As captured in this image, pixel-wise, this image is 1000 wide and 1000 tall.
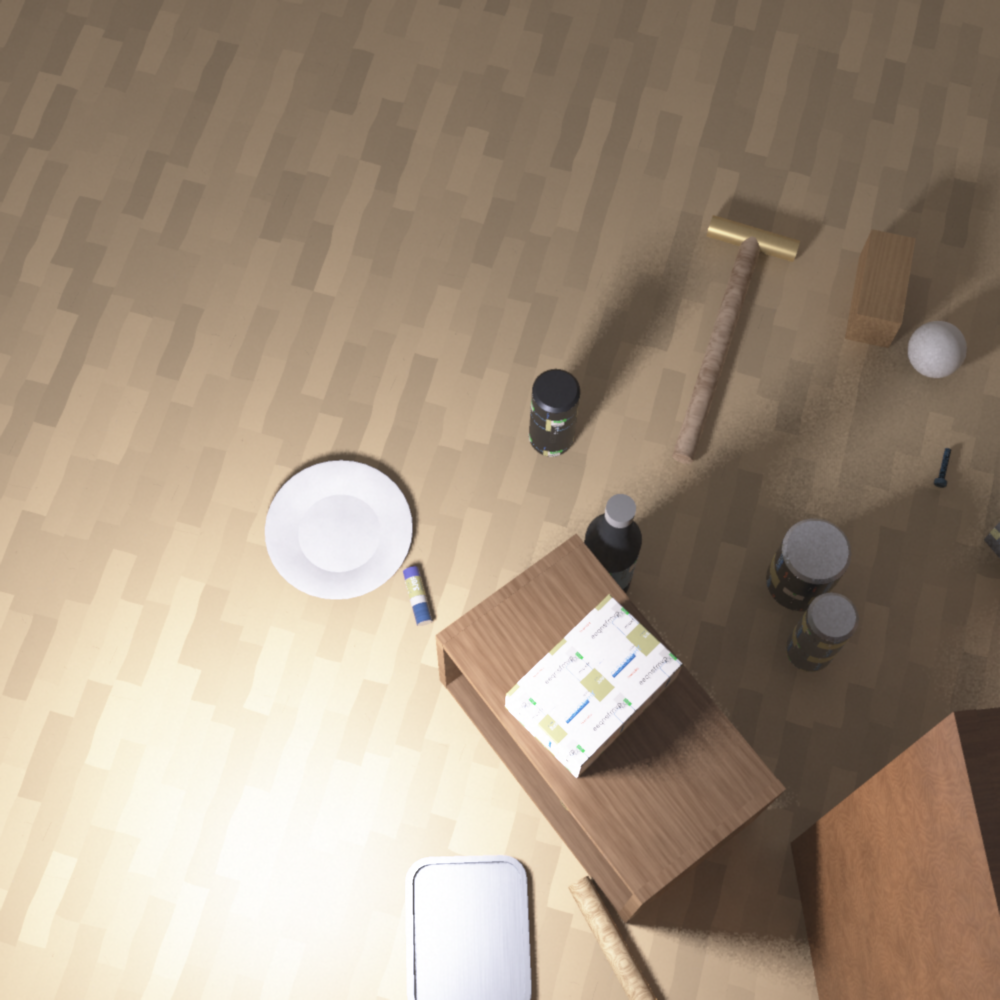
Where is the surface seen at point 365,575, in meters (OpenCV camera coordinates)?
(-0.151, 0.085, 1.770)

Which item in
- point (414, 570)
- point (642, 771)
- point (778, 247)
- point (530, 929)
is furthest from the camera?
point (778, 247)

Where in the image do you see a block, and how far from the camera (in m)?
(880,288), 1.845 m

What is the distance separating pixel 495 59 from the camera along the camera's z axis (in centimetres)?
202.8

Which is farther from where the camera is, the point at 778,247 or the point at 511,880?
the point at 778,247

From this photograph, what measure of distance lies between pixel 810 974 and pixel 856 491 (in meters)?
0.54

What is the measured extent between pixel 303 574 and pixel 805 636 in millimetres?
555

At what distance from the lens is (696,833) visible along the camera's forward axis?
1.50m

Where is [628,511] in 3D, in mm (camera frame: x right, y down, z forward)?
(127, 11, 1566)

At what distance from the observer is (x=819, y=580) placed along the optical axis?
1672mm

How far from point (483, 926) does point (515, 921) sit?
1.33 inches

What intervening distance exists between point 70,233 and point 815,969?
121.3 centimetres

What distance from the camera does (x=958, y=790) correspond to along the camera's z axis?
1110 millimetres

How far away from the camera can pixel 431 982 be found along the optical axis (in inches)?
63.98

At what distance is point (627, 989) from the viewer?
1.61 m

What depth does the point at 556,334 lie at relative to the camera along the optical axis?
1.89 metres

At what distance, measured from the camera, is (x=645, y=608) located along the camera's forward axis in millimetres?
1772

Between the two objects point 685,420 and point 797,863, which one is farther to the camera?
point 685,420
